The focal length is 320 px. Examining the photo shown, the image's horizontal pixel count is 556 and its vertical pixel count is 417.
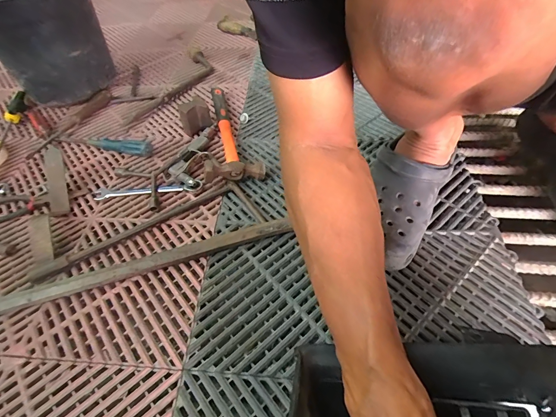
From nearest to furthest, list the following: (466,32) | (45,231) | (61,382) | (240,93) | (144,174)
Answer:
1. (466,32)
2. (61,382)
3. (45,231)
4. (144,174)
5. (240,93)

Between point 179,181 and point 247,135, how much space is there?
17.0cm

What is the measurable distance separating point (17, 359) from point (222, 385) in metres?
0.24

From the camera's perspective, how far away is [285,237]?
17.91 inches

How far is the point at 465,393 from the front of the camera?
26.5 centimetres

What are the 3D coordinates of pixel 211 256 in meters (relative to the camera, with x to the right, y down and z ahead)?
(-0.093, 0.066, 0.439)

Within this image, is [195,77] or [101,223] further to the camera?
[195,77]

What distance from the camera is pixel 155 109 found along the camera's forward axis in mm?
667

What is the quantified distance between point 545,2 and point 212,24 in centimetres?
105.7

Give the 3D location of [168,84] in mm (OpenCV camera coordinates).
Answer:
(-266, -301, 745)

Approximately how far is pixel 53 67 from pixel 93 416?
25.50 inches

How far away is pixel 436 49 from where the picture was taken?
137mm

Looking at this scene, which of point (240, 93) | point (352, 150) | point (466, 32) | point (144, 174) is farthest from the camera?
point (240, 93)

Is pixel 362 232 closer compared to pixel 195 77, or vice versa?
pixel 362 232

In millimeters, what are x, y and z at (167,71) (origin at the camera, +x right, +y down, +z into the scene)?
(-290, -361, 804)

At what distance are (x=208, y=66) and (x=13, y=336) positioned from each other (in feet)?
2.14

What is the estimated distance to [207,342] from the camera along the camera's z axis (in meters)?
0.37

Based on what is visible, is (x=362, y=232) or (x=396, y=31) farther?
(x=362, y=232)

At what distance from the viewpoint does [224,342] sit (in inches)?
14.54

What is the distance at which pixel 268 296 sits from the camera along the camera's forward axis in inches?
15.86

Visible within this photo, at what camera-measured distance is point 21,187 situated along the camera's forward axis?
0.55m

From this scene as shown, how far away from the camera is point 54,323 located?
1.302ft

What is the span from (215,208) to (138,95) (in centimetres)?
40.5
